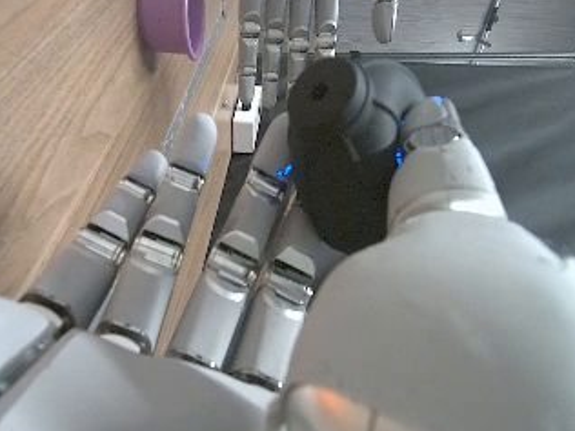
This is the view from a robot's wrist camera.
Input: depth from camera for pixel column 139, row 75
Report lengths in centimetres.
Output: 32.6 centimetres
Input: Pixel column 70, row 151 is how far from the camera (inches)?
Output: 8.9 inches
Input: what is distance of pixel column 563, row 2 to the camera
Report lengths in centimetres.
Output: 190.2 centimetres
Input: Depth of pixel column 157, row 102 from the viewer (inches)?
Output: 14.8 inches
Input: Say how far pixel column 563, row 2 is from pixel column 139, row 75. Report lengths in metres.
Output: 2.080 metres
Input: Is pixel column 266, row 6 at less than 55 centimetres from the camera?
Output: yes
